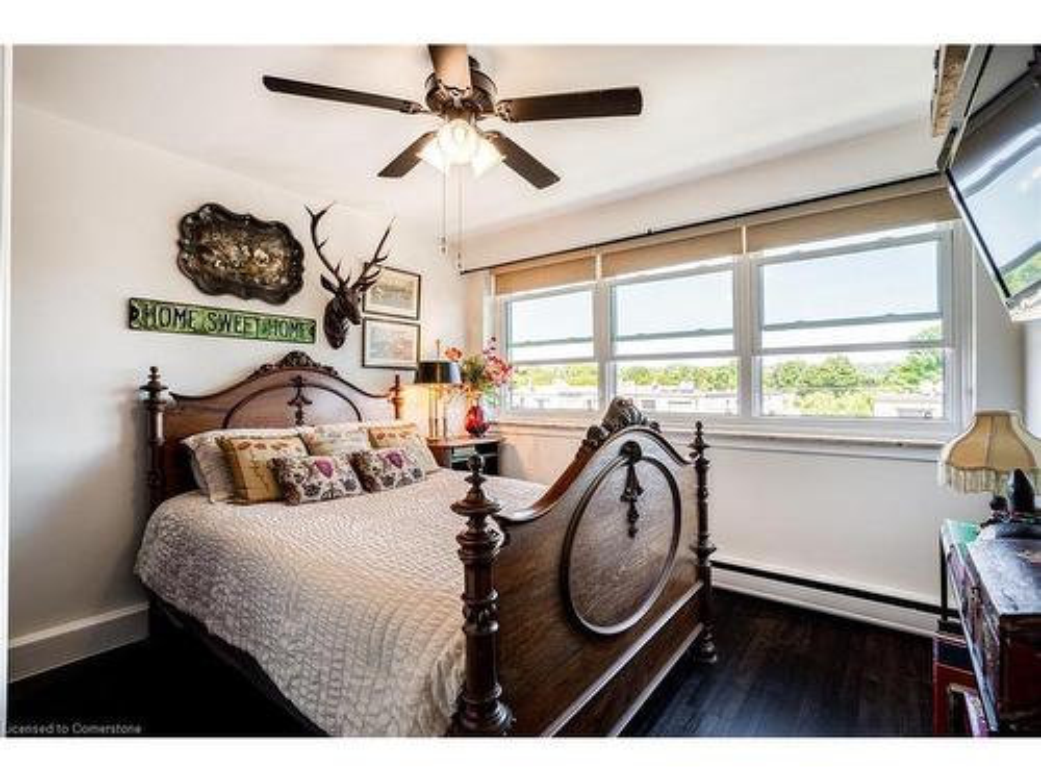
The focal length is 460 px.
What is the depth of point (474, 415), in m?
3.927
